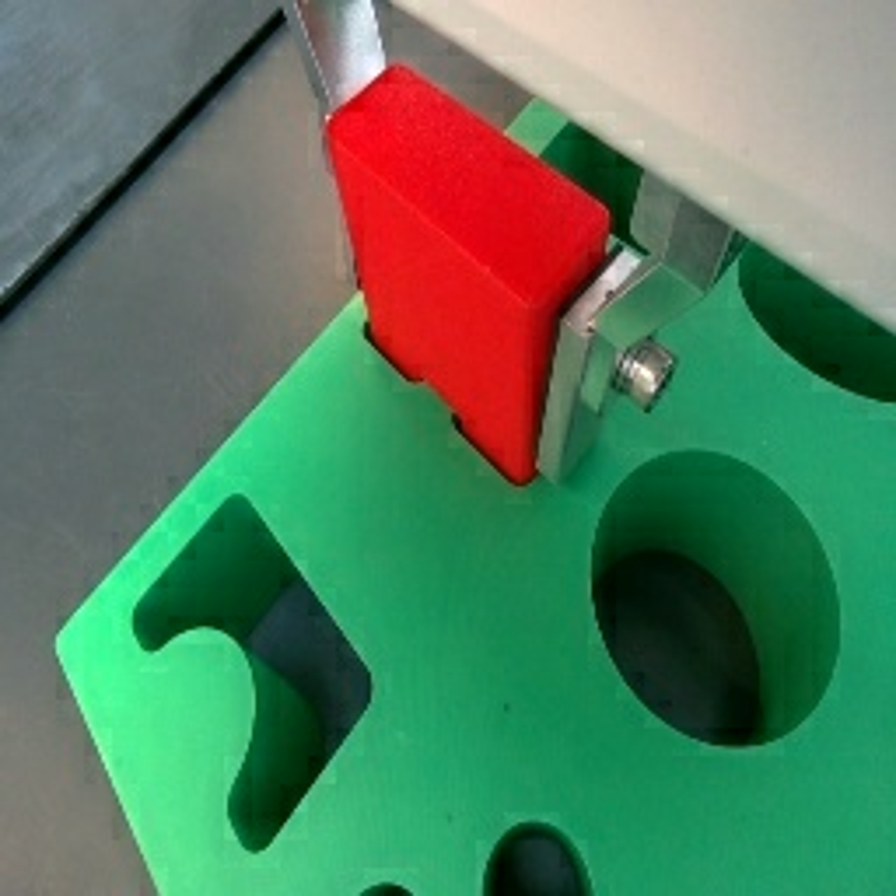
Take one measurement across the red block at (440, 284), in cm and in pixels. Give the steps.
Physical span: about 5.8 cm
Opposite edges: (390, 355), (531, 156)
Span in the image = sqrt((531 - 390)^2 + (355 - 156)^2) = 244 px
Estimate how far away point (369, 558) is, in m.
0.14
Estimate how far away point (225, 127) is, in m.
0.31
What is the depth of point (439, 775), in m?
0.12
